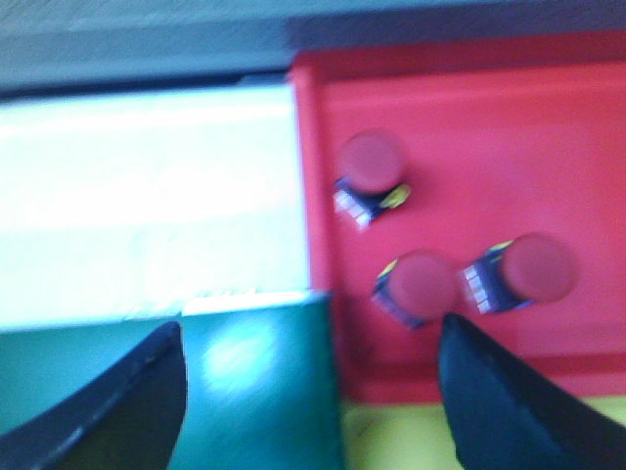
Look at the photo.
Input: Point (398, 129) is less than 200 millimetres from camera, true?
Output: Nope.
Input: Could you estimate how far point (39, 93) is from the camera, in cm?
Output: 36.8 centimetres.
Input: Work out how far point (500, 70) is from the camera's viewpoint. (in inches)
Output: 14.2 inches.
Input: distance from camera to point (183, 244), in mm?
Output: 340 millimetres.
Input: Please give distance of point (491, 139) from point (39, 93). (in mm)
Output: 338 millimetres.
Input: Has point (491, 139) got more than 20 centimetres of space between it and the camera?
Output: Yep.
